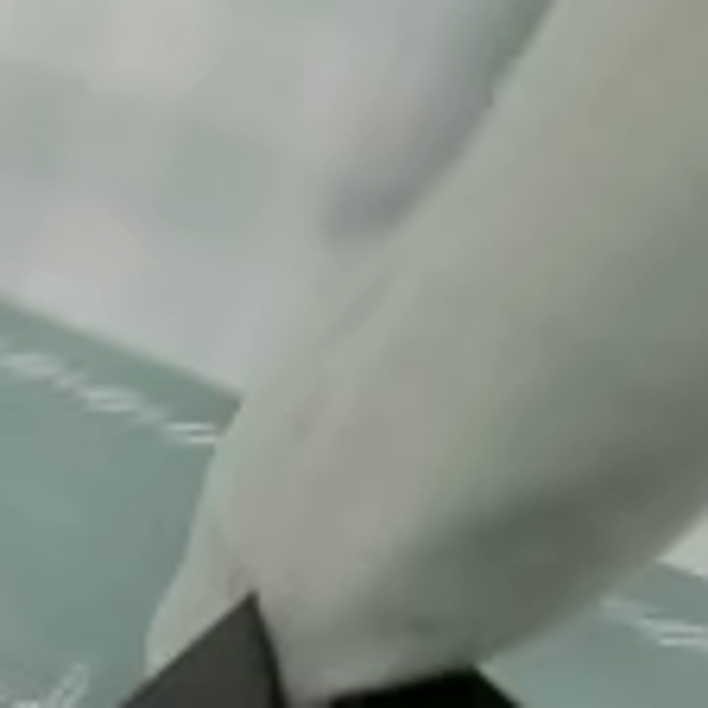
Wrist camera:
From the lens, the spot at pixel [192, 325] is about 0.488 m away.
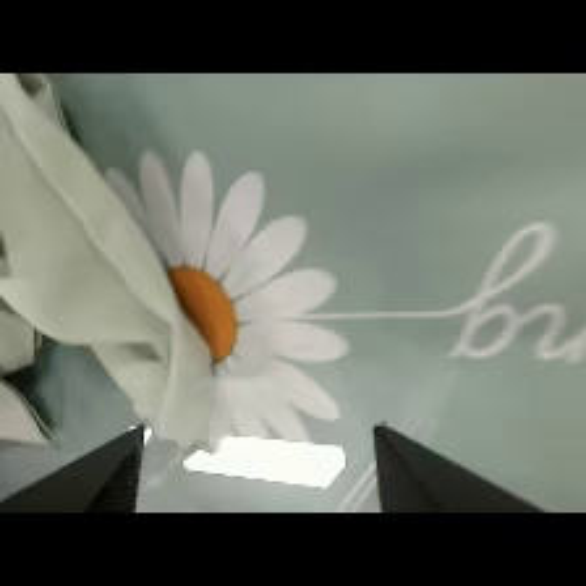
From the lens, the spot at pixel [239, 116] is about 0.191 m away.
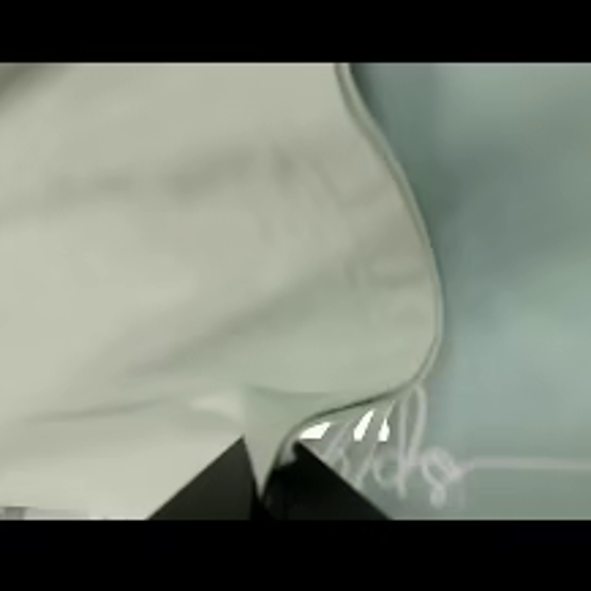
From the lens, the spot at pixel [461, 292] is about 0.175 m away.
